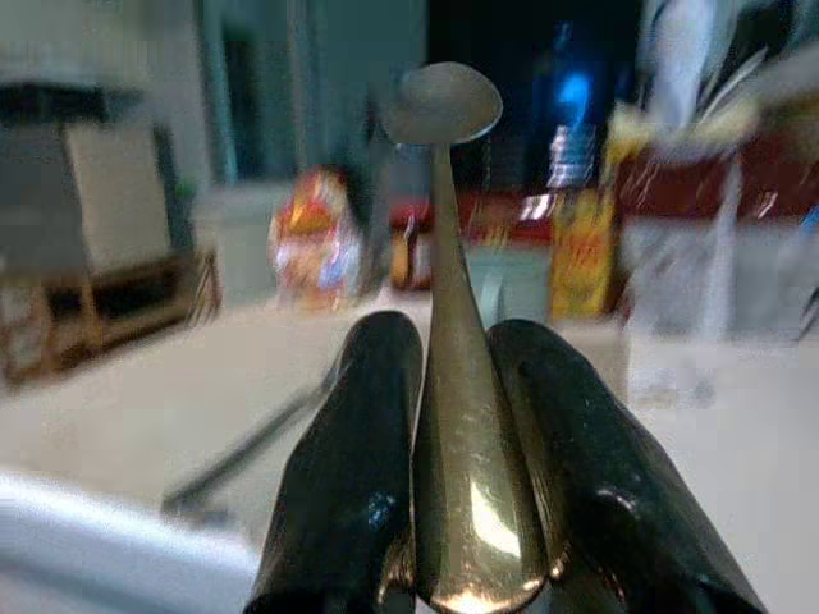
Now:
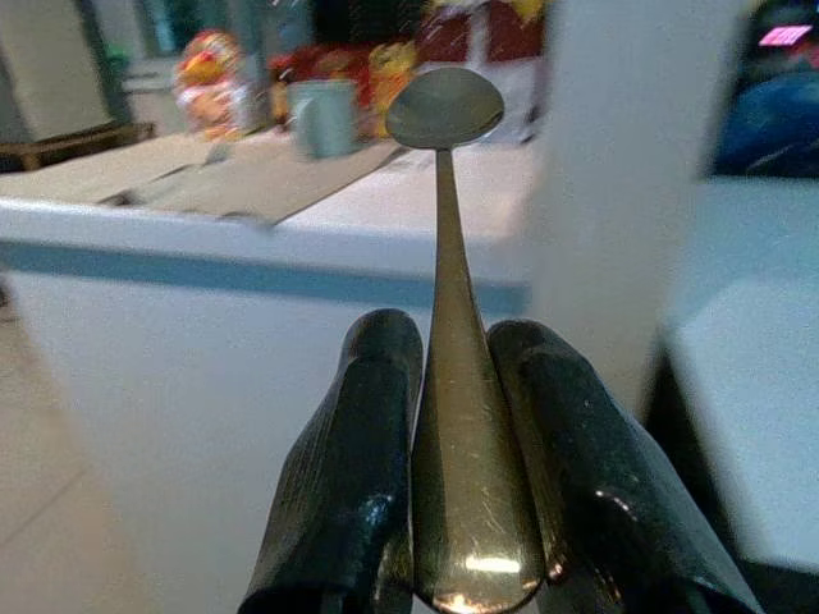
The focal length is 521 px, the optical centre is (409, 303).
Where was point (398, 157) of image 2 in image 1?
[628, 373]
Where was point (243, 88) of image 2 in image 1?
[357, 246]
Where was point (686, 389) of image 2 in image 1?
out of view
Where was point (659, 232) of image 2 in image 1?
out of view
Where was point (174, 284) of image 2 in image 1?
out of view
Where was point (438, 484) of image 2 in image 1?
on the gripper
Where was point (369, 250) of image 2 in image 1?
out of view
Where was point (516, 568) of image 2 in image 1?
moved
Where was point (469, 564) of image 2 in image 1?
moved
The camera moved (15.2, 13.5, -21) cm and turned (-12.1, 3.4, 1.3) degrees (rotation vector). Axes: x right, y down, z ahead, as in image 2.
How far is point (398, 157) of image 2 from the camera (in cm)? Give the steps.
Same point in image 1: (628, 373)
Lens distortion: small
Without the rotation = (628, 373) rotated by (12.1, -3.4, -1.3) degrees = (592, 258)
Disparity in x = 592 - 398 = 194 px
Pixels from centre = 592 - 409 = 183 px
Depth = (focal length · move right - pixels from centre · move ahead) / disparity = (521 · 15.2 - 183 · (-21)) / 194 = (7919.2 - (-3843)) / 194 = 11762.2 / 194 = 60.6 cm
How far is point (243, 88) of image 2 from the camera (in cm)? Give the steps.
Same point in image 1: (357, 246)
Lens distortion: small
Without the rotation = (357, 246) rotated by (12.1, -3.4, -1.3) degrees = (320, 131)
Disparity in x = 320 - 243 = 77 px
Pixels from centre = 320 - 409 = -89 px
Depth = (focal length · move right - pixels from centre · move ahead) / disparity = (521 · 15.2 - (-89) · (-21)) / 77 = (7919.2 - 1869) / 77 = 6050.2 / 77 = 78.6 cm
